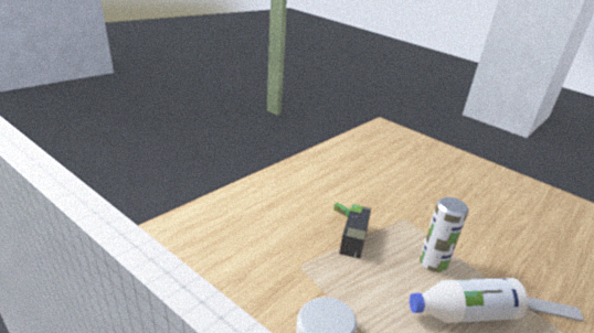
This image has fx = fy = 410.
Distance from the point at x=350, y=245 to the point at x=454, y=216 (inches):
7.3
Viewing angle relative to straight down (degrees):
60
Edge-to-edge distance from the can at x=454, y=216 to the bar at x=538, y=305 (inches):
5.5
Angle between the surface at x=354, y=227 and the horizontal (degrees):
0
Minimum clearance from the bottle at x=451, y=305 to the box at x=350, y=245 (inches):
5.0
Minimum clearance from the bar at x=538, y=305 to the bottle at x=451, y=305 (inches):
1.6
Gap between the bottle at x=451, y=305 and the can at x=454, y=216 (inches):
2.3
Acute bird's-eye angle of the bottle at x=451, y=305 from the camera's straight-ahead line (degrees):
83
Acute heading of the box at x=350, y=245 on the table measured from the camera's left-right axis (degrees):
74
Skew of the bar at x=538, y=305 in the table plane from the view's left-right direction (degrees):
15
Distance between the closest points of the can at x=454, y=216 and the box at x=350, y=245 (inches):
4.2
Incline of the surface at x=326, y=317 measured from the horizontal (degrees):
0
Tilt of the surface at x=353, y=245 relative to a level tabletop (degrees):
90
